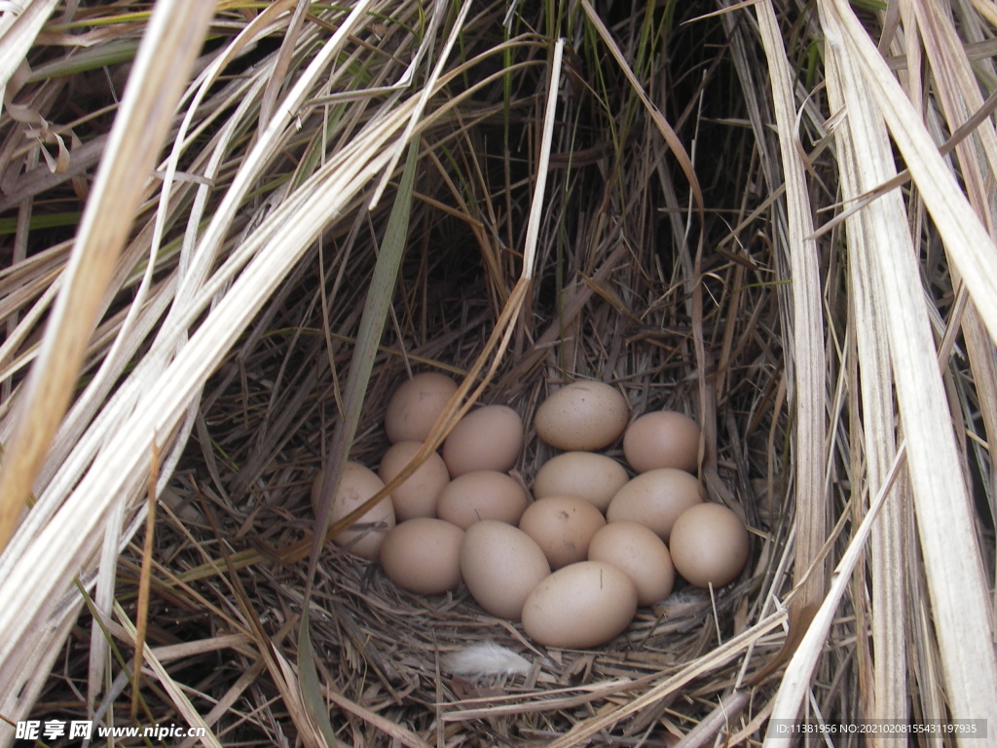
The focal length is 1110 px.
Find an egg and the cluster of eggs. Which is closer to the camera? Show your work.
Egg: at (580, 606), depth: about 51.3 cm
Cluster of eggs: at (551, 532), depth: about 56.7 cm
Compare the depths: 51.3 < 56.7
Closer to the camera: egg
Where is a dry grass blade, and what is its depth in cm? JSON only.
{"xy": [877, 443], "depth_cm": 37.8}
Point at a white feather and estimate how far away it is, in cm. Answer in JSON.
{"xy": [486, 661], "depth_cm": 51.5}
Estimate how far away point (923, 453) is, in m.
0.326
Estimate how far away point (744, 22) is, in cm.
53.7
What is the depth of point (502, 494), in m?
0.595
